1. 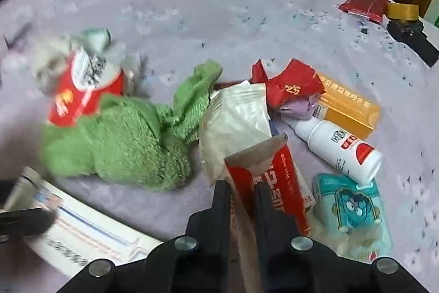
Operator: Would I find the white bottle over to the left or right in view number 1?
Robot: Right.
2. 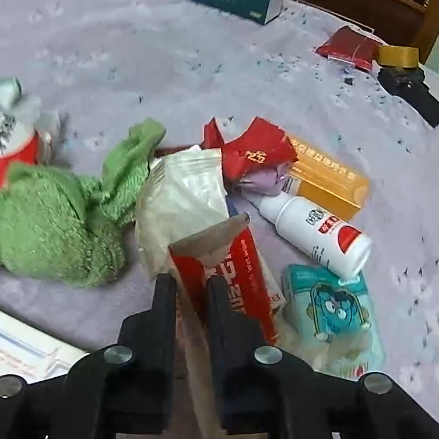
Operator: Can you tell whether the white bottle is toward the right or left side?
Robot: Right.
